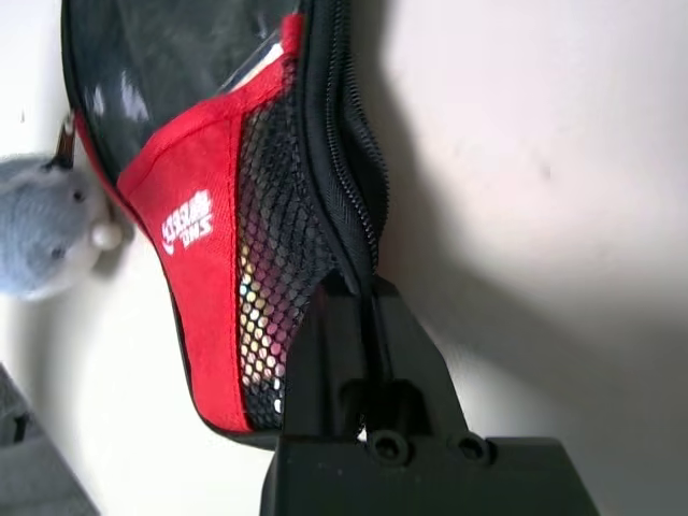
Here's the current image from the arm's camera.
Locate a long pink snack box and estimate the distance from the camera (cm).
There isn't a long pink snack box in this view.

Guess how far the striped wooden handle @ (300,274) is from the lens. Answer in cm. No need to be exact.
I can't spot any striped wooden handle.

